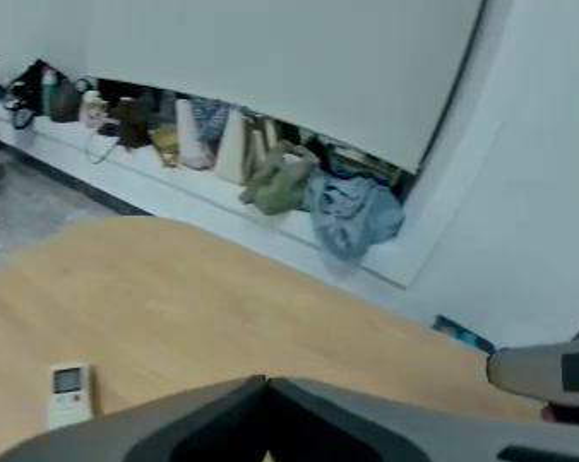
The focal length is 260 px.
Answer this for the image: the remote at (67, 392) closer to the camera than pixel (173, 165)? Answer yes or no.
yes

the depth at pixel (107, 372)? Roughly is fine.
214 mm

Where along the depth axis is pixel (112, 392), counting from the camera? Roughly is fine.
199 mm

Tell me the distance from the viewpoint to pixel (60, 204). Roughly is fine.
1121 mm

